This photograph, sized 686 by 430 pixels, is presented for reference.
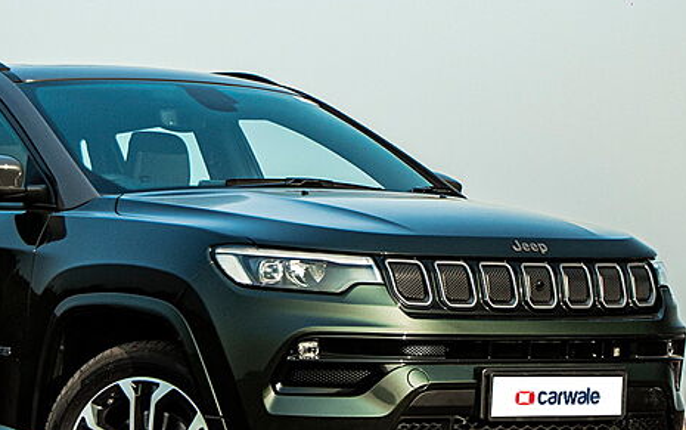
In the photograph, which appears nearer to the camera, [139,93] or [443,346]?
[443,346]

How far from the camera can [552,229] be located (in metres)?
7.22

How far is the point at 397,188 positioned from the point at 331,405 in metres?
1.88

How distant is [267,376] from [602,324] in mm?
1274

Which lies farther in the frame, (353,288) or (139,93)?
(139,93)

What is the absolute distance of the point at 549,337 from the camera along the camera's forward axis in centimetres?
685

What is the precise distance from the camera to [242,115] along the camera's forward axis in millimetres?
8290

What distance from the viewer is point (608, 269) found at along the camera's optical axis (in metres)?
7.19

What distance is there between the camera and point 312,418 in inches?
257

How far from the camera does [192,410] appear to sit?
6773 millimetres

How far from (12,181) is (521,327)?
195 centimetres

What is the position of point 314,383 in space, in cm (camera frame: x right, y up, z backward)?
(-9, -56, -656)

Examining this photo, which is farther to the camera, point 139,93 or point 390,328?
point 139,93

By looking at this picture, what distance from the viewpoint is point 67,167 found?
741cm

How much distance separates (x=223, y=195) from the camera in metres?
7.25

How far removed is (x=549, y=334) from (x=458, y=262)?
420 mm

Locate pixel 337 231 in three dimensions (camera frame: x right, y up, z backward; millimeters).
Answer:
(-20, -55, -6675)

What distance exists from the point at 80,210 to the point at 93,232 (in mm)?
161

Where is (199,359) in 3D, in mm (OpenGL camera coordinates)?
(-481, -486, -6679)

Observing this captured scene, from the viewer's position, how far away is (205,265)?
6685 millimetres

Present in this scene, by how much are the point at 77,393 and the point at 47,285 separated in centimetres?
45
